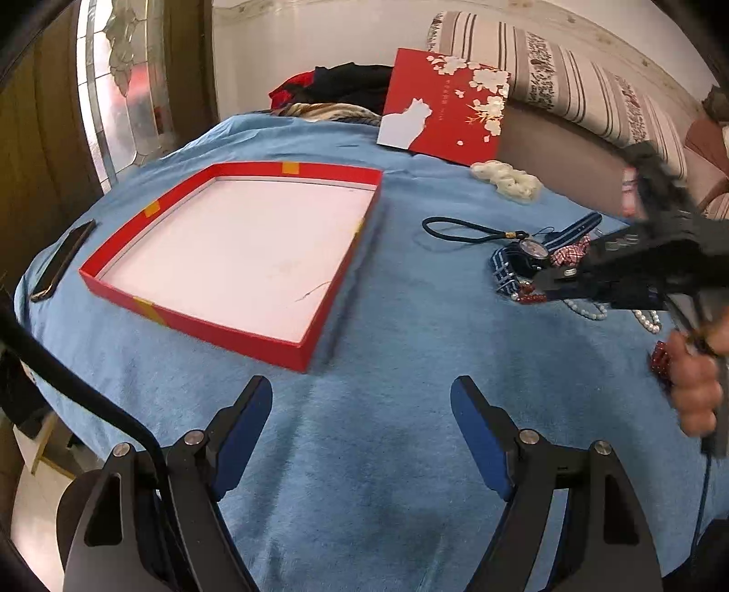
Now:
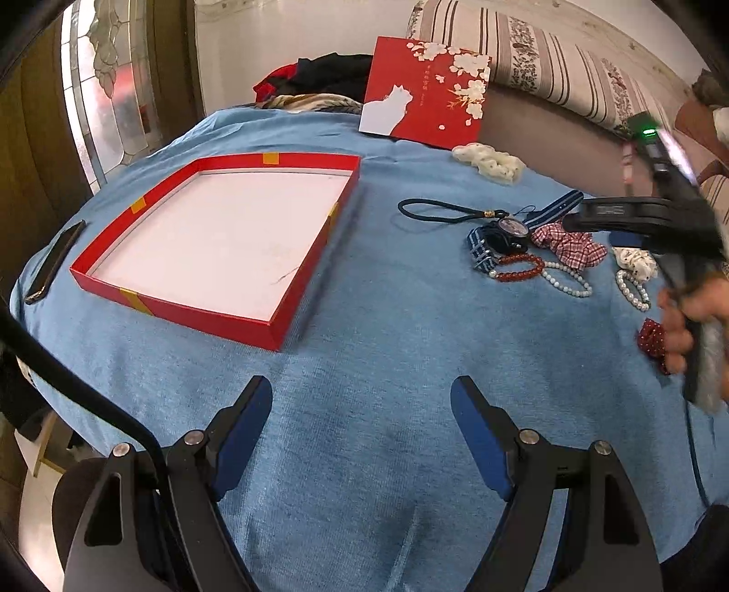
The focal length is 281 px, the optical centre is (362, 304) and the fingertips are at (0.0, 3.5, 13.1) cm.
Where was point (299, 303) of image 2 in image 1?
[325, 323]
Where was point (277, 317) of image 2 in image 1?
[307, 339]
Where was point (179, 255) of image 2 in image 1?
[195, 264]
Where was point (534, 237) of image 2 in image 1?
[553, 259]
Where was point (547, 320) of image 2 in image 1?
[565, 342]
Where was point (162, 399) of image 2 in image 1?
[178, 417]
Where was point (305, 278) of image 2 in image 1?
[332, 297]
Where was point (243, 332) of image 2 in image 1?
[269, 352]
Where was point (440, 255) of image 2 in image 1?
[463, 276]
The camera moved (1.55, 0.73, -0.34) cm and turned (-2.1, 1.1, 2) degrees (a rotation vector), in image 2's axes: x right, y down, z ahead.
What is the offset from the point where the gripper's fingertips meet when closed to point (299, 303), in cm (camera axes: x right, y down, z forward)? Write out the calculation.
Match in image 1: (325, 323)
Lens distortion: too large to triangulate
Estimated depth: about 19.3 cm
Right of the camera = (x - centre x) * depth / focal length = (299 - 362) * 19.3 / 281 = -4.3 cm
Down from the camera = (y - centre y) * depth / focal length = (303 - 304) * 19.3 / 281 = -0.1 cm
Offset = (right, down, depth) - fingertips = (-4.3, -0.1, 19.3) - (0.0, 3.5, 13.1) = (-4.3, -3.6, 6.2) cm
Between the fingers? no
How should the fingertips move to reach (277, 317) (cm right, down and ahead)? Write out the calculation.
Match in image 1: (307, 339)
Lens distortion: small
Without the rotation = (307, 339) rotated by (2.1, -1.1, -2) degrees = (303, 331)
Disparity in x = 303 - 277 = 26 px
Pixels from centre = 303 - 362 = -59 px
Depth = (focal length * move right - pixels from centre * move ahead) / disparity = (281 * 1.55 - (-59) * (-0.34)) / 26 = (435.55 - 20.06) / 26 = 415.49 / 26 = 16.0 cm
Right of the camera: about -5.0 cm
Down from the camera: about 0.8 cm
Offset = (right, down, depth) - fingertips = (-5.0, 0.8, 16.0) - (0.0, 3.5, 13.1) = (-5.0, -2.7, 2.9) cm
Between the fingers? no
